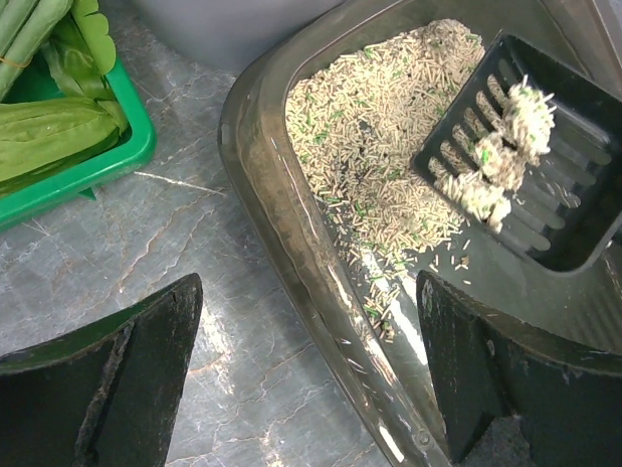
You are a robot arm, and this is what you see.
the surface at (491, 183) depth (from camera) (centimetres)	22.7
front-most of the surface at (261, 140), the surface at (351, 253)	surface at (261, 140)
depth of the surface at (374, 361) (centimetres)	21.7
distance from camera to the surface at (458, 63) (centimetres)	31.6
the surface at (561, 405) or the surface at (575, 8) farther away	surface at (575, 8)
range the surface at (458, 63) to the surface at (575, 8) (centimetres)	8.9
